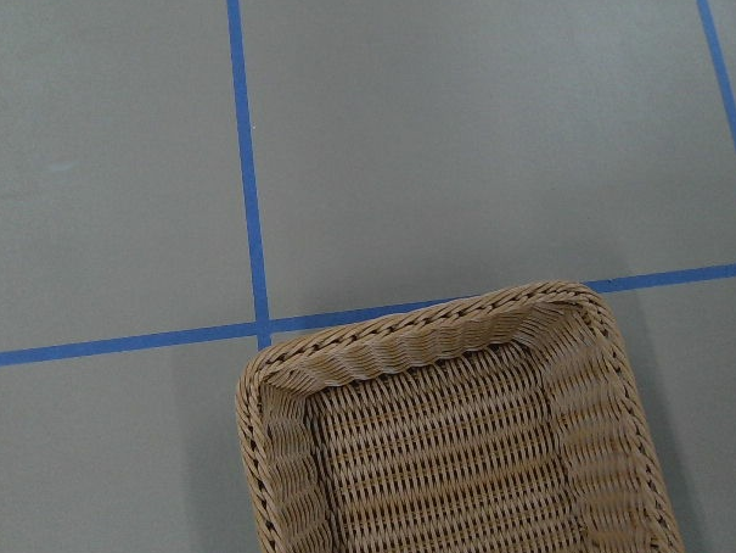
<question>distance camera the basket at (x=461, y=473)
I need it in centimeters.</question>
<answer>Approximately 39.4 cm</answer>
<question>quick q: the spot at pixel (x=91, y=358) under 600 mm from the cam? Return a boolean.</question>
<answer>True</answer>
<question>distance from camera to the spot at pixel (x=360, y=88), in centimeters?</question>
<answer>Approximately 47.0 cm</answer>
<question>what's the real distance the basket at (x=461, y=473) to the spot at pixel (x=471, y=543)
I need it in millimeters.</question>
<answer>Approximately 47 mm</answer>
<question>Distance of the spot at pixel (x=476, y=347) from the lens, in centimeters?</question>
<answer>Approximately 40.7 cm</answer>
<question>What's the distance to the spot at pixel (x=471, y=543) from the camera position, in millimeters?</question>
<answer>Approximately 385 mm</answer>
